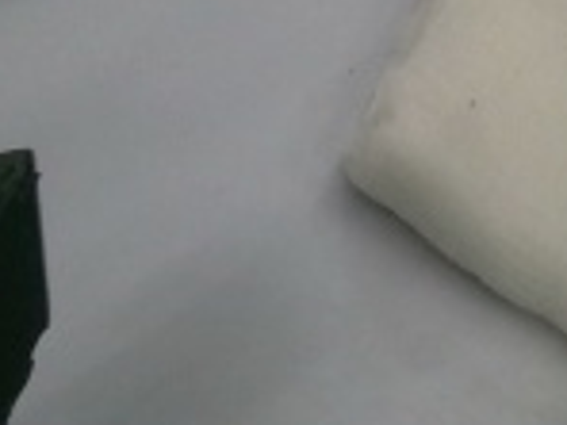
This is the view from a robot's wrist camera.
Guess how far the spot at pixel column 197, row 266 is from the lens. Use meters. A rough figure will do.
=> Around 0.15 m
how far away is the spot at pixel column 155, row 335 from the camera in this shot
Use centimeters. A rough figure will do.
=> Around 15 cm
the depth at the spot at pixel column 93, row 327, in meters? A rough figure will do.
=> Around 0.15 m
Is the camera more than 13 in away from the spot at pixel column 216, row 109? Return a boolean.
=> False
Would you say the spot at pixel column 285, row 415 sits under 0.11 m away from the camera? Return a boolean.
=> False
